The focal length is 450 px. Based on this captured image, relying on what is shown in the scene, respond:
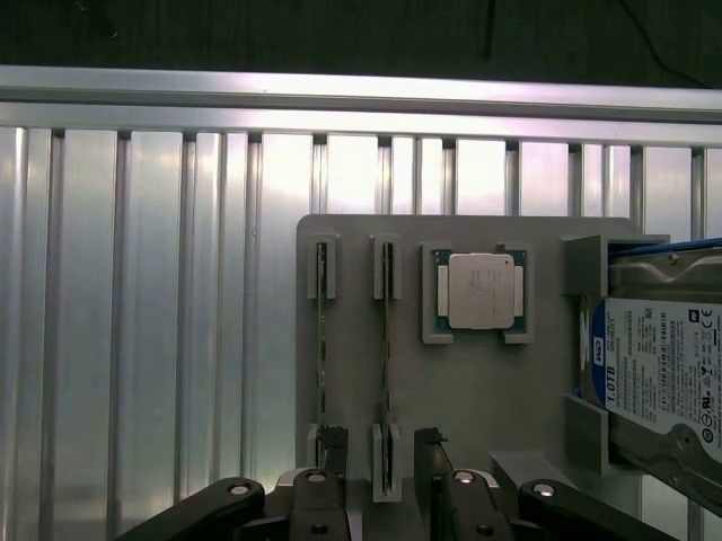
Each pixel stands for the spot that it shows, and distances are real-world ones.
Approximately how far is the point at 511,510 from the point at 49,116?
12.49 inches

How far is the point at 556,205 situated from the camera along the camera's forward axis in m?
0.275

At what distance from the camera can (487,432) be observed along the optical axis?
10.38 inches

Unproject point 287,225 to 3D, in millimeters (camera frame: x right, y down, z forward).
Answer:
(-44, -30, 269)

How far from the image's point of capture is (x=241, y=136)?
0.272 meters

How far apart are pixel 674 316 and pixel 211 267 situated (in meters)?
0.239

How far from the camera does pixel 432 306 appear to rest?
255 mm

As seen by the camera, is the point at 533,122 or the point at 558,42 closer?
the point at 533,122

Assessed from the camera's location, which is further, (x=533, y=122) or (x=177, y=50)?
(x=177, y=50)

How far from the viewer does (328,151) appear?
27.3 cm

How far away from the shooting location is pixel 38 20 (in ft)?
3.568

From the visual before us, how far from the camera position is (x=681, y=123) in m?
0.281

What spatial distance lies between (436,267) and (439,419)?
0.090 metres

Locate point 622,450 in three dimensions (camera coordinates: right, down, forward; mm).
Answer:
(132, 88, 221)

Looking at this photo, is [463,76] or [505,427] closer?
[505,427]

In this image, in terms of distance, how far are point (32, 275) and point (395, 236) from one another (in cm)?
21.9

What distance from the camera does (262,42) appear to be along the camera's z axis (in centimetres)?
111.4

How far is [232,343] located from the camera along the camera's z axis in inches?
10.56

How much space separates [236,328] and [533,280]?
0.177 meters

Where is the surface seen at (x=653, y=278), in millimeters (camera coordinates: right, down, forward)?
(133, 1, 200)

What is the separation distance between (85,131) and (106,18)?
107.2 centimetres
